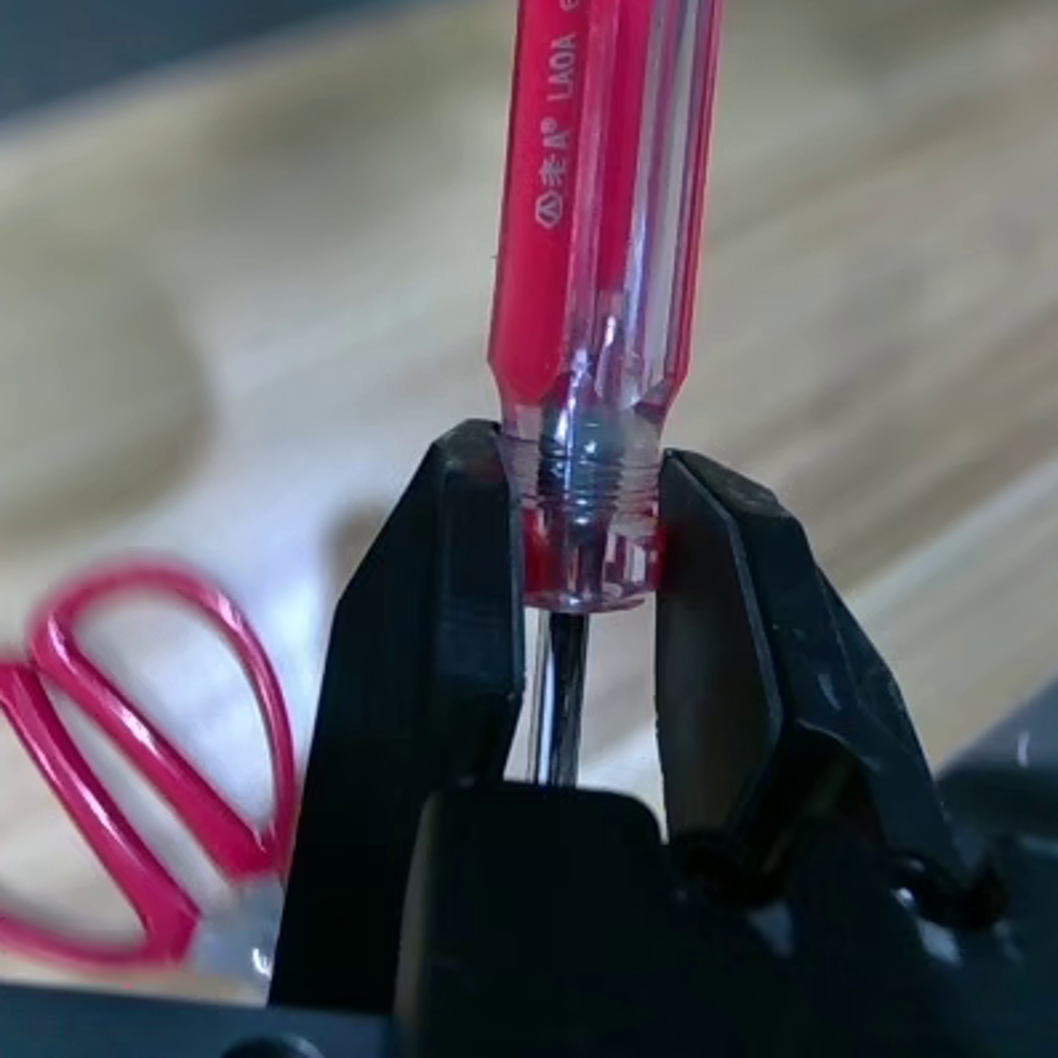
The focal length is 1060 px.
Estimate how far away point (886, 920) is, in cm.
6.4
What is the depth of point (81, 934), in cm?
24.2
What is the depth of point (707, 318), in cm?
33.0
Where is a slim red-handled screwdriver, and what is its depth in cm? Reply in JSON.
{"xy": [600, 126], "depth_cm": 11.7}
